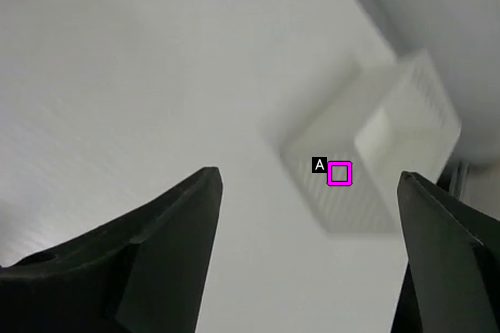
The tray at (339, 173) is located 28 centimeters from the end effector's fingertips.
